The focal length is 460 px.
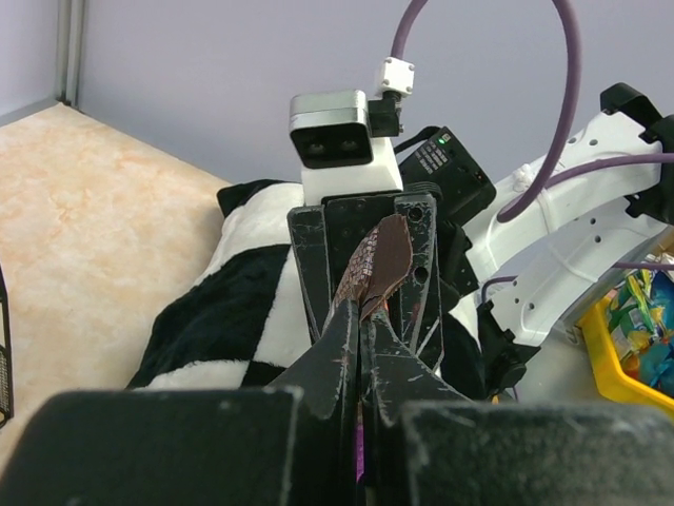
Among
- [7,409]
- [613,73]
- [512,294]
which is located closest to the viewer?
[7,409]

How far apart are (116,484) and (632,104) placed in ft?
1.52

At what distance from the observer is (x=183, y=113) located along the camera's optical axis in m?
0.82

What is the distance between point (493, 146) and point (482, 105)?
7.0 cm

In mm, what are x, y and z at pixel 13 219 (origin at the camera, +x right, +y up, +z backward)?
(-388, 40, -562)

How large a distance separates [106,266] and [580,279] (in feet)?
1.80

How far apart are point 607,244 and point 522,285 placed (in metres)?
0.11

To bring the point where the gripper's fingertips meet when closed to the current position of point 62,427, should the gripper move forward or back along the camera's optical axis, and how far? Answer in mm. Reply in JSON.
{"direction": "back", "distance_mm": 115}

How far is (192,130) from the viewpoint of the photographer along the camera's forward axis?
0.83 m

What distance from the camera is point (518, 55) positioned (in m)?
0.66

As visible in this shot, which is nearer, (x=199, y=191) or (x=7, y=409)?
(x=7, y=409)

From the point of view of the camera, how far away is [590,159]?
366mm

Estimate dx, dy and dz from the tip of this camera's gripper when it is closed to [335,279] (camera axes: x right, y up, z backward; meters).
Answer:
(-0.009, 0.004, -0.109)

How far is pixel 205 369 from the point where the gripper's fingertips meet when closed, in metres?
0.23

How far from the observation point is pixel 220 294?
0.42 meters

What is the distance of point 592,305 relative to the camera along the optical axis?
84.5cm

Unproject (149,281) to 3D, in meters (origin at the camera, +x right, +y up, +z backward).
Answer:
(-0.231, -0.036, -0.573)

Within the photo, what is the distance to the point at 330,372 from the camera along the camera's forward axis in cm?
8.9

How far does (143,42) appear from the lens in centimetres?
76.3

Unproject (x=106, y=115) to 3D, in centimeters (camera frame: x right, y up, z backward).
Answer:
(-42.0, 25.1, -84.9)

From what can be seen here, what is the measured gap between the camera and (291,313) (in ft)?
1.23

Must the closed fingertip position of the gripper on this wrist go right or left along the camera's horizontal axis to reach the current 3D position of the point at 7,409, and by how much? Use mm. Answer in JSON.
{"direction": "left", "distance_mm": 33}

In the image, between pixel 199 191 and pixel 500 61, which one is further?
pixel 199 191

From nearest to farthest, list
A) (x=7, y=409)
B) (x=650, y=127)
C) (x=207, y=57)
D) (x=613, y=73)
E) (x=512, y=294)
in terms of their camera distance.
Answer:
1. (x=7, y=409)
2. (x=650, y=127)
3. (x=512, y=294)
4. (x=613, y=73)
5. (x=207, y=57)

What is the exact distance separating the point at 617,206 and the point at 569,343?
50.7 cm

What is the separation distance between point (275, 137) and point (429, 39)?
0.30 metres

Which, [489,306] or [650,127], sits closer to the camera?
[650,127]
